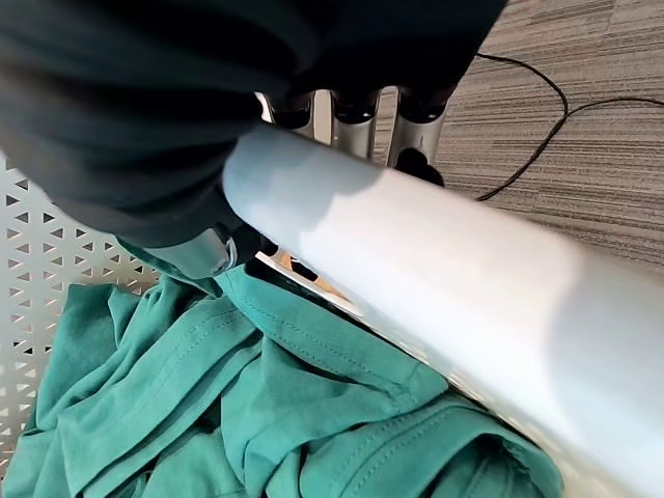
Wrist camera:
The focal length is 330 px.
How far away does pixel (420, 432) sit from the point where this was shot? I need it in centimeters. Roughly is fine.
11
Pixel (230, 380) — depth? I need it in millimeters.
152
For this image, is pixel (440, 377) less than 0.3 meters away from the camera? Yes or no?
yes
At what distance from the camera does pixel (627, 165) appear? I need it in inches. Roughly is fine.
22
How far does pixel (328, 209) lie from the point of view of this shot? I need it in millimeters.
63
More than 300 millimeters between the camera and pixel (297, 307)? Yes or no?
no
